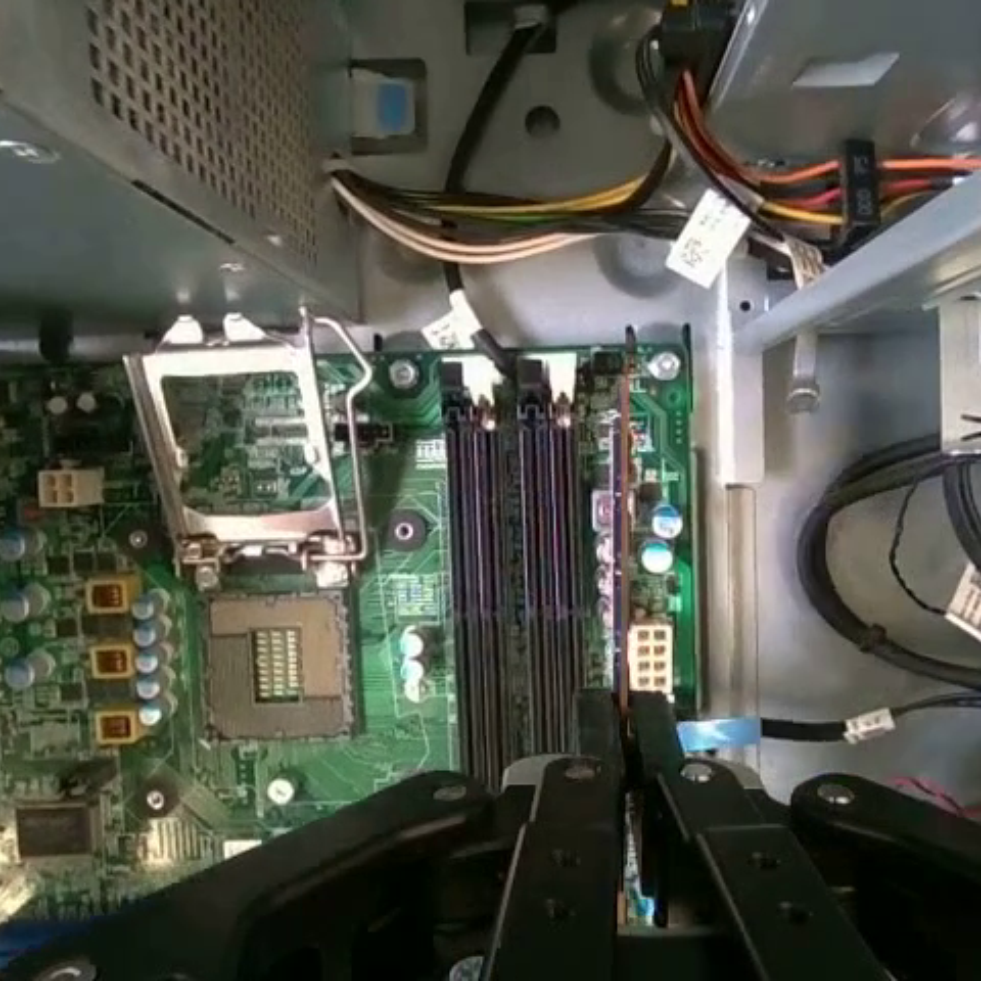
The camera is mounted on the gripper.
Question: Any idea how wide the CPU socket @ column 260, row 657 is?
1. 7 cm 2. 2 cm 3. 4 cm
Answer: 3

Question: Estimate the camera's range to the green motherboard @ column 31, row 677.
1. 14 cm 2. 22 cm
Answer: 2

